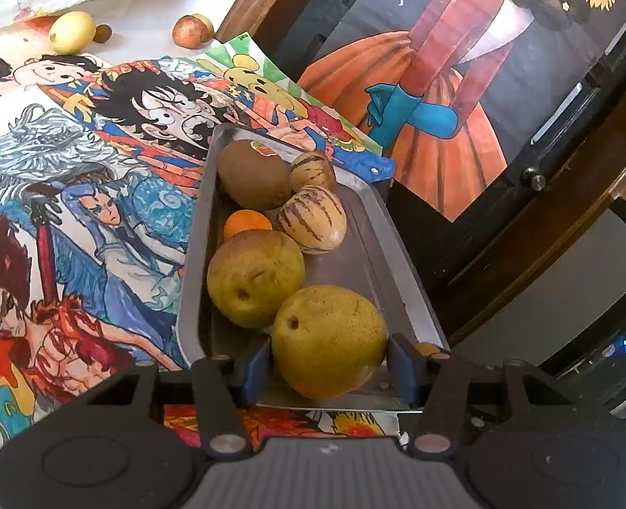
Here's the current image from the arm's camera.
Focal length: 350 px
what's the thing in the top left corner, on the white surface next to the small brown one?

a yellow fruit

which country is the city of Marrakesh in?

Morocco

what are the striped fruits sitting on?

a grey metal tray

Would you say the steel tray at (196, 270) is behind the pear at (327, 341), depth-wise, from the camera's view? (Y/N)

Y

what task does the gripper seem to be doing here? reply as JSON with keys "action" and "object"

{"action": "picking up or placing", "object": "large yellow-green round fruit"}

